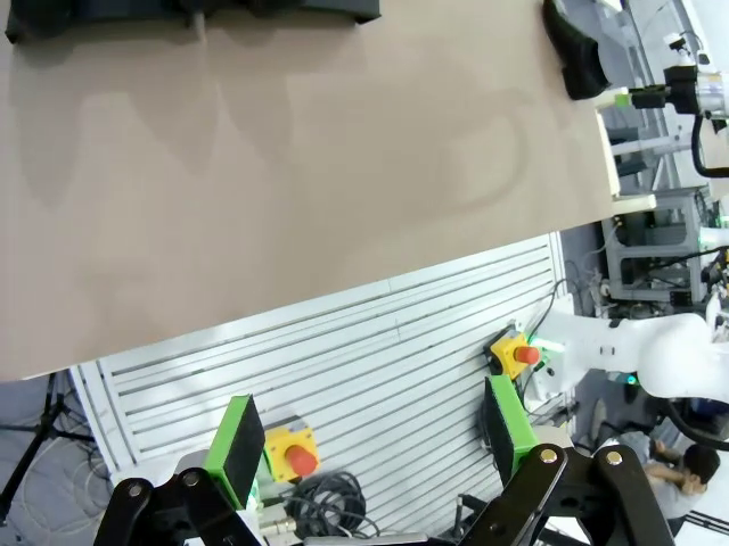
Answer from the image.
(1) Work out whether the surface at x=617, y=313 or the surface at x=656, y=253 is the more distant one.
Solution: The surface at x=617, y=313.
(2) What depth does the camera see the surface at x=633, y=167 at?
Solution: 7.2 feet.
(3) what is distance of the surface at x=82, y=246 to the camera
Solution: 1.2 feet.
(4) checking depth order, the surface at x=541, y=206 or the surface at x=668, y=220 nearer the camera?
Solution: The surface at x=541, y=206.
